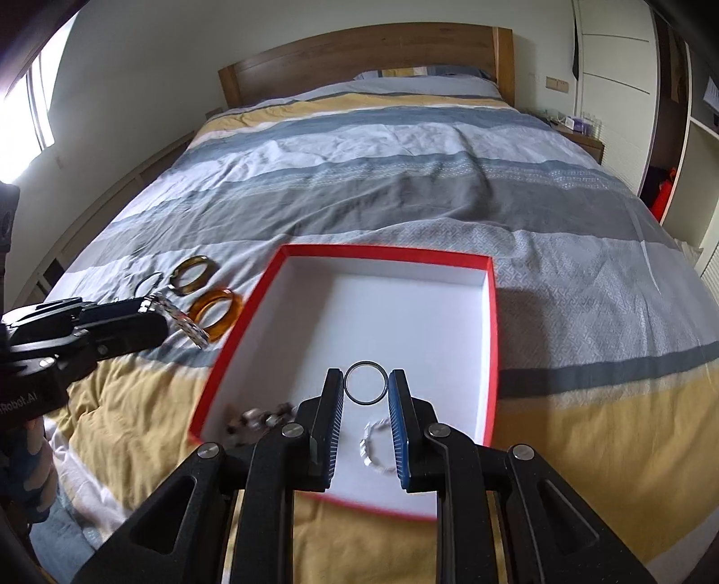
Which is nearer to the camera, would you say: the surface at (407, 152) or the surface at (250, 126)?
the surface at (407, 152)
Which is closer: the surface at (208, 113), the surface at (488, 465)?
the surface at (488, 465)
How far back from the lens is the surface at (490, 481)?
~2.4 in
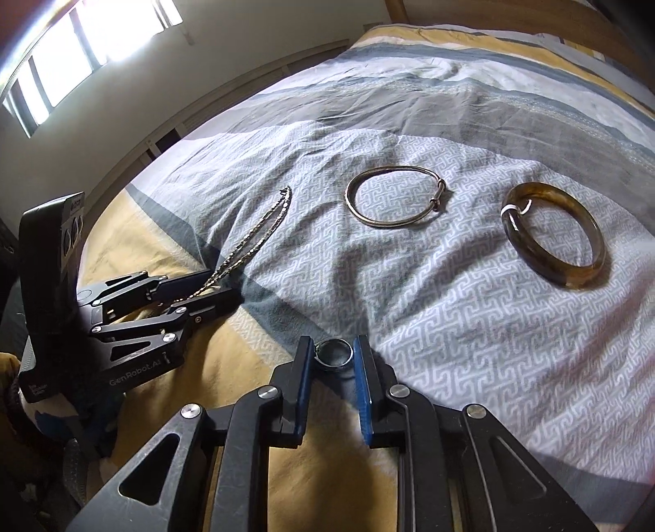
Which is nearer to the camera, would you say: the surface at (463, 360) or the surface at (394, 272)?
the surface at (463, 360)
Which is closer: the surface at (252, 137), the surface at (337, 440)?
the surface at (337, 440)
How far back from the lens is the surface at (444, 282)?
~4.3 in
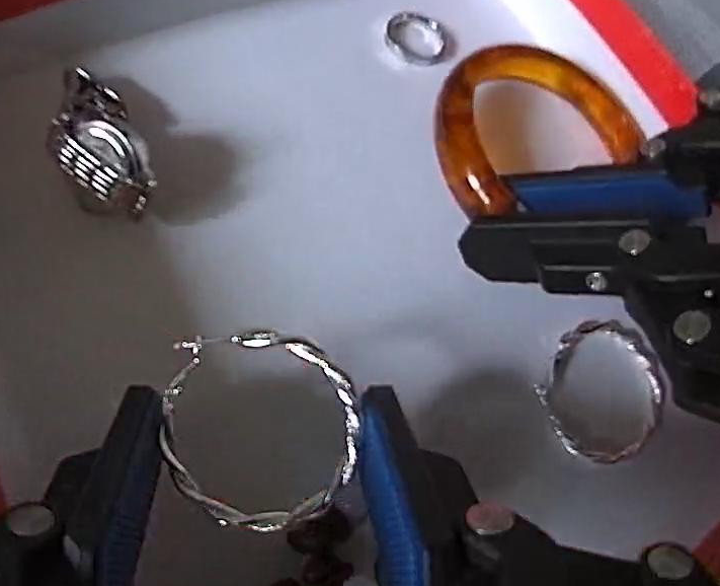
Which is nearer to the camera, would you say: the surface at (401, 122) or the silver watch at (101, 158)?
the silver watch at (101, 158)
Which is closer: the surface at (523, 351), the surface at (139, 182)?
the surface at (139, 182)
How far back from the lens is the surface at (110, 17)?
~6.1 in
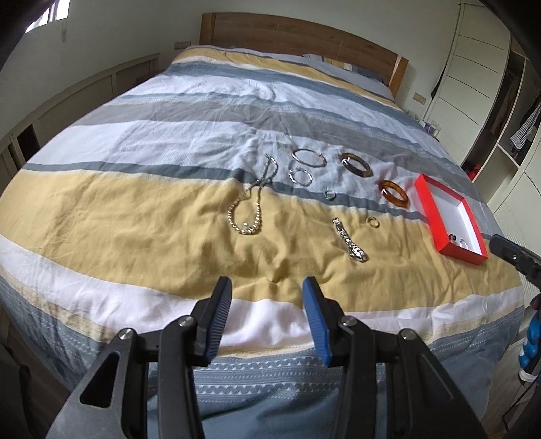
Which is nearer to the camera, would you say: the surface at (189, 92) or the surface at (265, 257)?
the surface at (265, 257)
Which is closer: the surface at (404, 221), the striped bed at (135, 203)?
the striped bed at (135, 203)
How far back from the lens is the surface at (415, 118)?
~62.6 in
